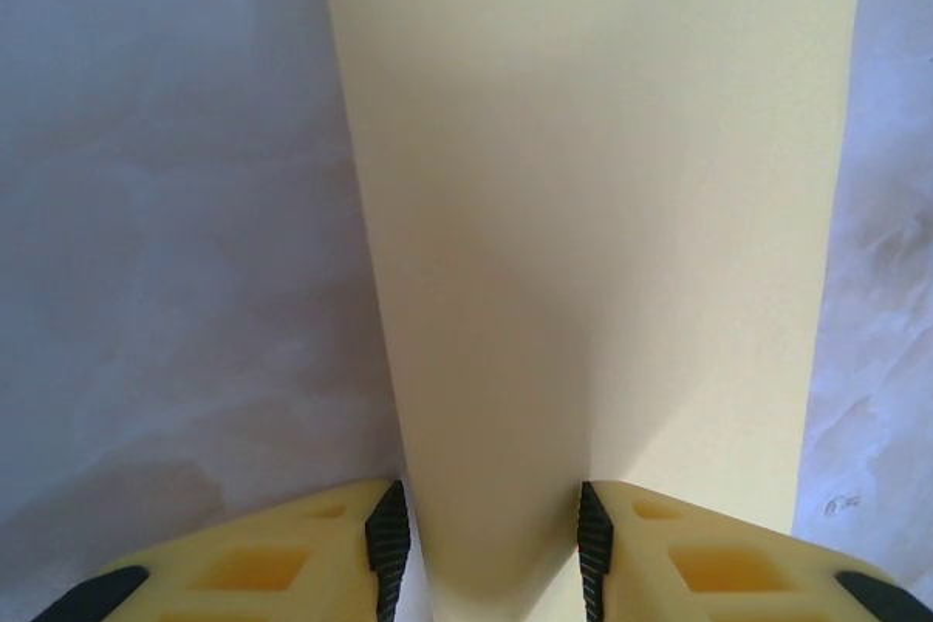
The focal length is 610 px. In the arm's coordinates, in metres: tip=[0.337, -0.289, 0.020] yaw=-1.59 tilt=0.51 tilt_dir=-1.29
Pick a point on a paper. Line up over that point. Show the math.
Paper: at (604, 218)
Spot straight below the gripper: (479, 494)
Error right in the picture ≈ 0.020 m
Error up in the picture ≈ 0.042 m
Picture right, in the arm's axes = (cos(yaw), sin(yaw)) = (cos(-1.59), sin(-1.59)) = (-0.019, -1.000)
Picture up, in the arm's axes = (-sin(yaw), cos(yaw)) = (1.000, -0.019)
Move = error right × picture right + error up × picture up = 0.020 × (-0.019, -1.000) + 0.042 × (1.000, -0.019) = (0.042, -0.021) m
New position = tip + move = (0.337, -0.289) + (0.042, -0.021) = (0.379, -0.310) m
Length of the move = √(0.042² + (-0.021)²) = 0.047 m
Lined up to begin with (within 0.02 m)? 0.047 ≥ 0.02, so no
